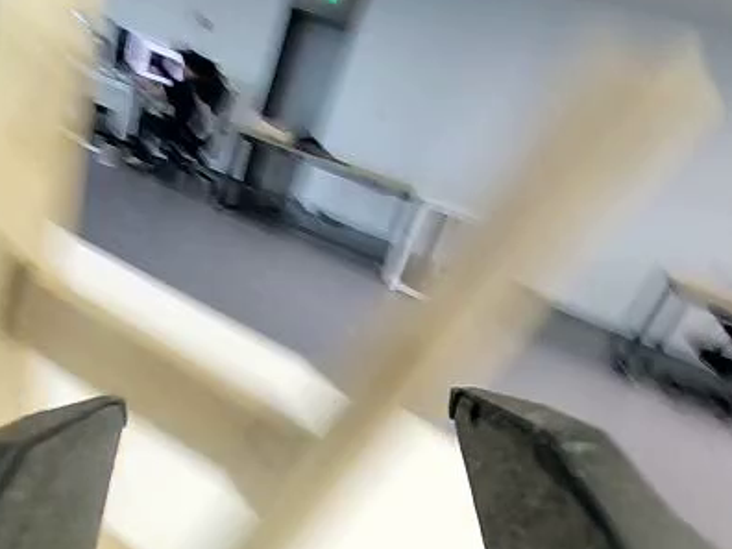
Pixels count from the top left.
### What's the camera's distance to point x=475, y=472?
8.9 centimetres

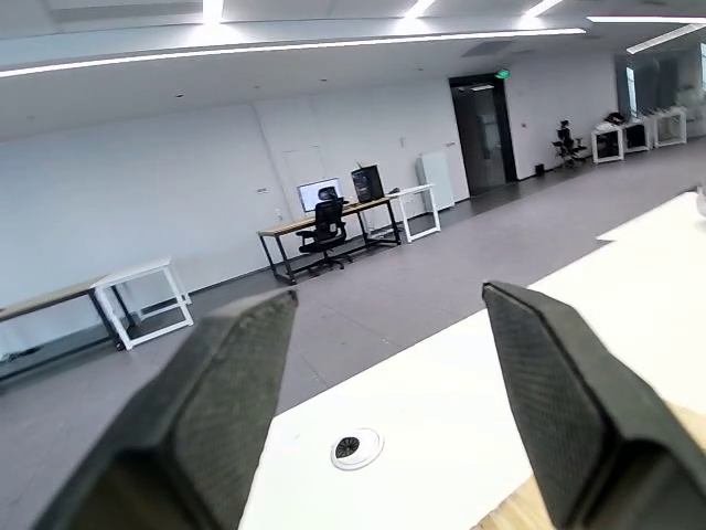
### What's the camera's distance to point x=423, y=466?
34.1 centimetres

